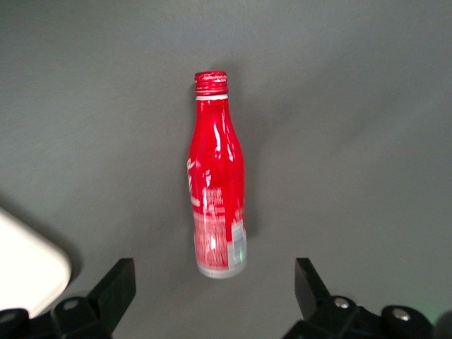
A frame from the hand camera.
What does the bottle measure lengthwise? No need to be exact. Roughly 18 centimeters
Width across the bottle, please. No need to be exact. Roughly 5 centimeters
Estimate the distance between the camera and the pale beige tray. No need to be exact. Roughly 26 centimeters
